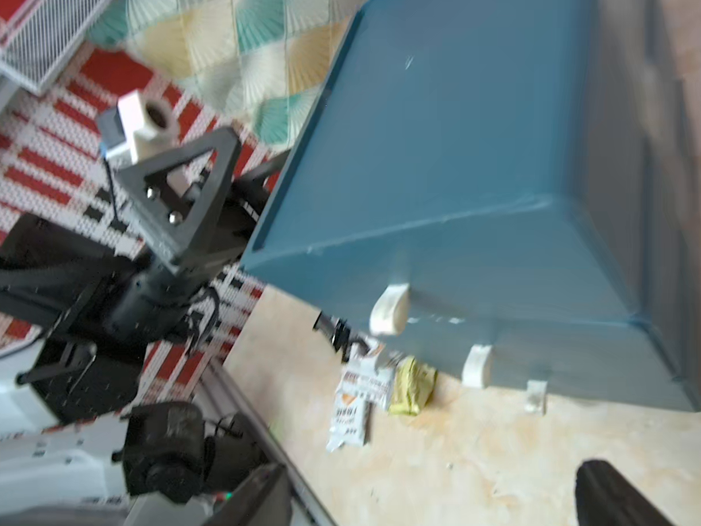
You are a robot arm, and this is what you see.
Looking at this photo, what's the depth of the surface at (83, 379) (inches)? 13.9in.
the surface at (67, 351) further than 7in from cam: Yes.
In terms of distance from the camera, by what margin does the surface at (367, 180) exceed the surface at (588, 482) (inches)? 3.1in.
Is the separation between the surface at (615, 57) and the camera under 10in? Yes.
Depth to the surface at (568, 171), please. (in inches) 3.5in.
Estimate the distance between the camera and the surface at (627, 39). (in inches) 5.3in.
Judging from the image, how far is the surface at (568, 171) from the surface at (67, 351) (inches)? 15.7in.
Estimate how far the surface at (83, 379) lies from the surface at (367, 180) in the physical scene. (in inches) 12.4in.
